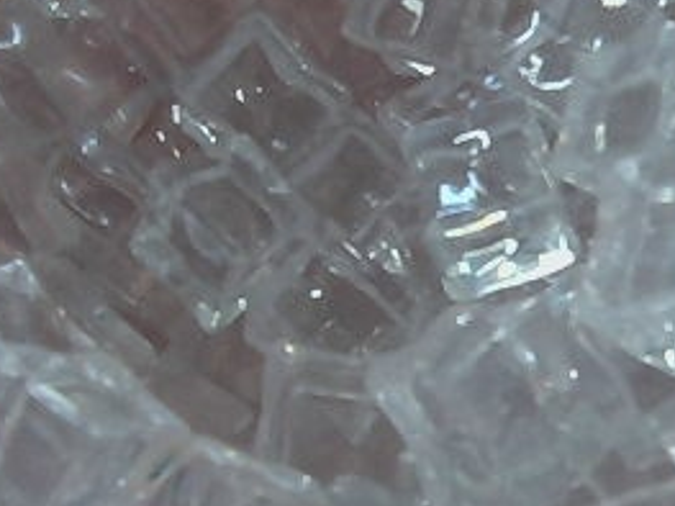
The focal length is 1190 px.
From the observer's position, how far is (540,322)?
0.160 meters

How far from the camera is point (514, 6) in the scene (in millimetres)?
212

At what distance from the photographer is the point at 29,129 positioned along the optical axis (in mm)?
200

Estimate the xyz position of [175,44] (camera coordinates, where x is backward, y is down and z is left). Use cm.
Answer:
(-21.5, -3.6, 2.8)

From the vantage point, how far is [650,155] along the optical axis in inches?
6.73

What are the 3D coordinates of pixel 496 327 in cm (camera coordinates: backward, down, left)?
(-16.1, 1.0, -2.2)

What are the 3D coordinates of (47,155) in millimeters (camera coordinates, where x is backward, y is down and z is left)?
(-199, -15, 46)

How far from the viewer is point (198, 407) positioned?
6.76 inches

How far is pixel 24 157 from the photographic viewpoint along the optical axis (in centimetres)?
19.7

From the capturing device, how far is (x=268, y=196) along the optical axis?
0.200 metres

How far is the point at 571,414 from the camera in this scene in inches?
5.90

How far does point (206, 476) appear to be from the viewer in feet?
0.483
